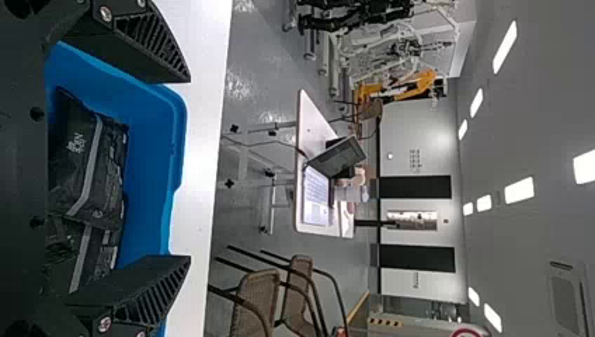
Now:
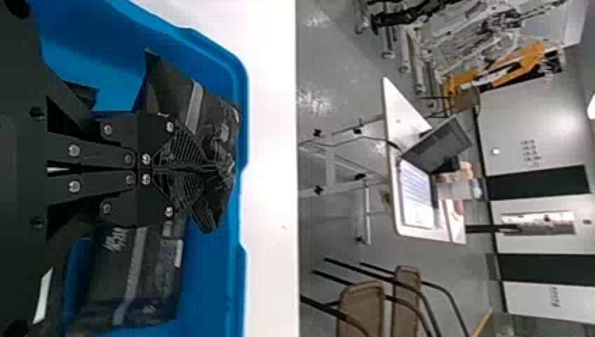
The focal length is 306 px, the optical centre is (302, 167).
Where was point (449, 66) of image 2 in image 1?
[362, 76]
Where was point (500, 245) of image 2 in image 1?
[382, 236]
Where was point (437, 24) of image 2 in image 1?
[356, 36]
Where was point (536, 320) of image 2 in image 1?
[400, 299]
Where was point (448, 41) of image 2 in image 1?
[363, 53]
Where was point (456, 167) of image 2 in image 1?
[352, 175]
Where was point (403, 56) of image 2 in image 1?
[323, 60]
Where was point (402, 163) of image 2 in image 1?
[307, 169]
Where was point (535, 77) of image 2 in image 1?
[426, 97]
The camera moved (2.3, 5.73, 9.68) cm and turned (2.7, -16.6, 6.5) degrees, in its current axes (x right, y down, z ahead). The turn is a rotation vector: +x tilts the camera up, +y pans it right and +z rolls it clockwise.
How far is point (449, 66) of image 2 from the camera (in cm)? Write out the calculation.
In image 1: (362, 76)
Lens distortion: small
Corrected for the turn = (362, 76) rotated by (-2.7, 16.6, -6.5) degrees = (449, 71)
Parallax in y = 71 − 66 = 5 px, too small to triangulate
Estimated depth ≈ 496.8 cm
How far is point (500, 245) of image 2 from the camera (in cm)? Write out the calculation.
In image 1: (382, 236)
Lens distortion: small
Corrected for the turn = (382, 236) rotated by (-2.7, 16.6, -6.5) degrees = (499, 245)
Parallax in x = 499 − 500 = -1 px, too small to triangulate
Estimated depth ≈ 791.8 cm
